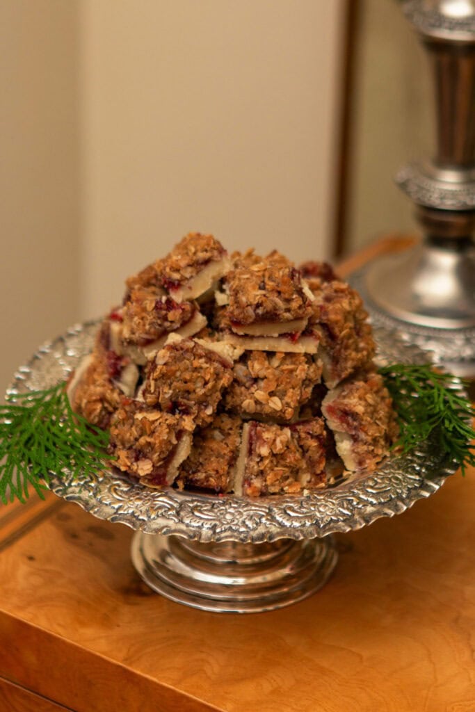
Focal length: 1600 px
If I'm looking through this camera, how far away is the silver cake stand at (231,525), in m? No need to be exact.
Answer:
0.94m
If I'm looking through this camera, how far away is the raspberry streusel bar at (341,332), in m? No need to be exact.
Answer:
1.02m
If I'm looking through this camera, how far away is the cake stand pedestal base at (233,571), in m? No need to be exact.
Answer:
1.06m
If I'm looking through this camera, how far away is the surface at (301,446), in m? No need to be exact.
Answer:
1.00m
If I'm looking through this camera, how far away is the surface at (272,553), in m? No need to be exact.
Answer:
1.07m
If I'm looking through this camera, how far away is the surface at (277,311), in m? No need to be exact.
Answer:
0.98m
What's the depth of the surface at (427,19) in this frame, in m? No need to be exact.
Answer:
1.34m
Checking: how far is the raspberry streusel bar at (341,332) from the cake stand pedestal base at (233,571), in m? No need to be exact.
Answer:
0.18m
